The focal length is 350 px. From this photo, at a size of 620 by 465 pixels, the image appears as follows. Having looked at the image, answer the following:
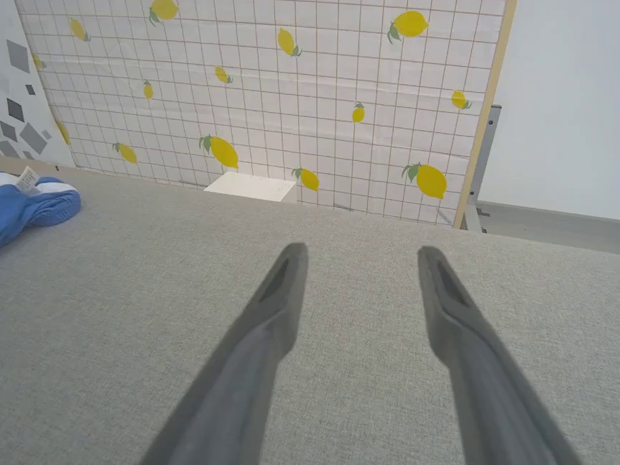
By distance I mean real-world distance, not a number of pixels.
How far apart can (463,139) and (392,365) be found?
27.64 inches

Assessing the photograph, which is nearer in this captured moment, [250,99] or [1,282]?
[1,282]

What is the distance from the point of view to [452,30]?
2.304ft

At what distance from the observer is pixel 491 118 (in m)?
0.904

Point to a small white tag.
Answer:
(26, 177)

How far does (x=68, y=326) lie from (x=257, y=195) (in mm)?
674

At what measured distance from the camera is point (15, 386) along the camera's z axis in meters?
0.263

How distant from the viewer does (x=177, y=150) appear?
1.104 m

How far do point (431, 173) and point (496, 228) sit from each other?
0.353 metres

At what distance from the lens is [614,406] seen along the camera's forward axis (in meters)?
0.226

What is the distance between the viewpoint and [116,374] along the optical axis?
266 mm

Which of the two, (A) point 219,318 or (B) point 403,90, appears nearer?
(A) point 219,318

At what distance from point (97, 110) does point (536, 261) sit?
122.6 centimetres

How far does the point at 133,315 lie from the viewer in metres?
0.311

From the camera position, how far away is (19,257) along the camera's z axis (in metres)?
0.385

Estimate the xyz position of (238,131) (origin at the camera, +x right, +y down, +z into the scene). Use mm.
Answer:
(-192, -278, 998)

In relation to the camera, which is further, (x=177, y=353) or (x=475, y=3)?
(x=475, y=3)

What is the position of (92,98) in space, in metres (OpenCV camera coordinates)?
(-0.638, -0.396, 1.097)
